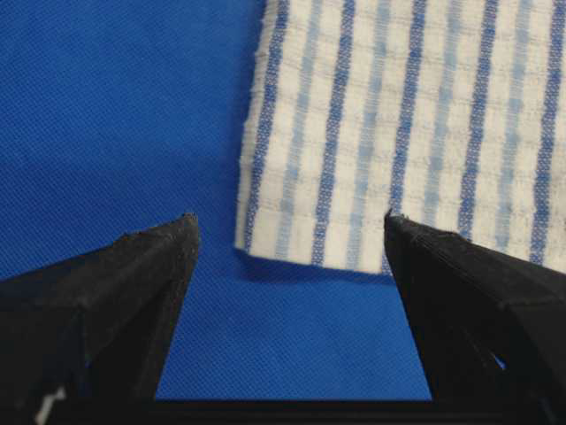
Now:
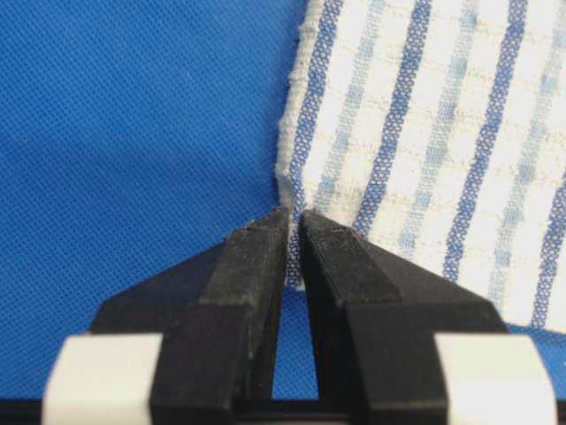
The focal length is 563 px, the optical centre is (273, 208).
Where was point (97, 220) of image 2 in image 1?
[96, 211]
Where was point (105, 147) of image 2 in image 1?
[102, 154]
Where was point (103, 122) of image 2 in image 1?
[100, 135]
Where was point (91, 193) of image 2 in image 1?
[92, 190]
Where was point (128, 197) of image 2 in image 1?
[120, 192]
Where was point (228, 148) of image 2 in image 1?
[196, 151]
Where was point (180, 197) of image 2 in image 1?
[161, 191]
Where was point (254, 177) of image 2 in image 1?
[217, 172]
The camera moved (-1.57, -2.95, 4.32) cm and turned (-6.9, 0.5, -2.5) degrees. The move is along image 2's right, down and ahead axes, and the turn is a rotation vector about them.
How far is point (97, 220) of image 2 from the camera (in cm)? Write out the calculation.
Match in image 1: (96, 211)
Lens distortion: small
Corrected for the turn = (96, 211) rotated by (6.9, -0.5, 2.5) degrees = (91, 135)
Disparity in y = 135 - 220 = -85 px
Pixels from centre = 135 - 208 = -73 px
Depth = (focal length * move down - pixels from centre * move ahead) / disparity = (563 * (-2.95) - (-73) * 4.32) / (-85) = (-1660.85 - (-315.36)) / (-85) = -1345.49 / (-85) = 15.8 cm
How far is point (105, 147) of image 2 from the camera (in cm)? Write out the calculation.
Match in image 1: (102, 154)
Lens distortion: small
Corrected for the turn = (102, 154) rotated by (6.9, -0.5, 2.5) degrees = (97, 76)
Disparity in y = 76 - 147 = -71 px
Pixels from centre = 76 - 208 = -132 px
Depth = (focal length * move down - pixels from centre * move ahead) / disparity = (563 * (-2.95) - (-132) * 4.32) / (-71) = (-1660.85 - (-570.24)) / (-71) = -1090.61 / (-71) = 15.4 cm
